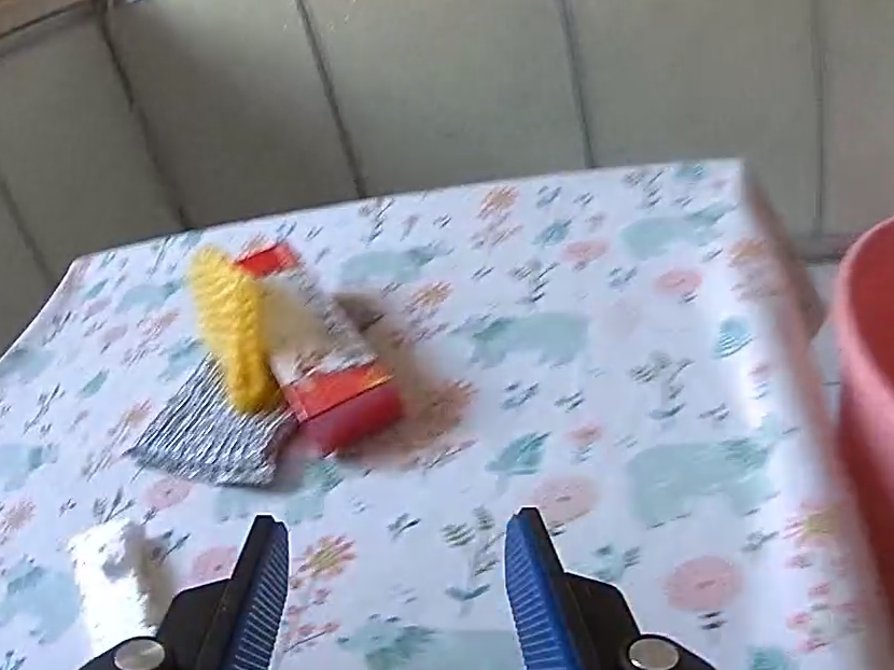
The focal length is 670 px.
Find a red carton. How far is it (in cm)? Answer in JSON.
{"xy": [340, 390], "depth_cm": 26.9}
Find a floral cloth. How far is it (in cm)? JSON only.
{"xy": [592, 346], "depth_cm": 28.9}
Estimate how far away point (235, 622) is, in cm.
8.9
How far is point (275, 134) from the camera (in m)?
1.101
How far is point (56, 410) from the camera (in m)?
0.371
